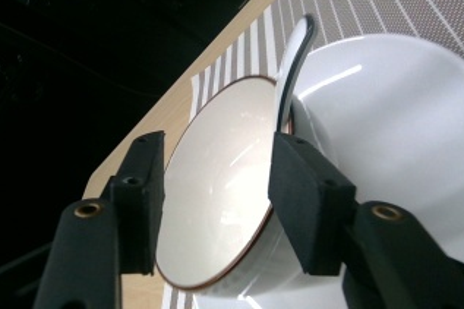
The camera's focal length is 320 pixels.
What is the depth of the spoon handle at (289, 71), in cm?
11.9
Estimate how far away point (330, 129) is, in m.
0.198
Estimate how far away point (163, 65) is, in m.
1.602
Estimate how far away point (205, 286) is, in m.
0.130
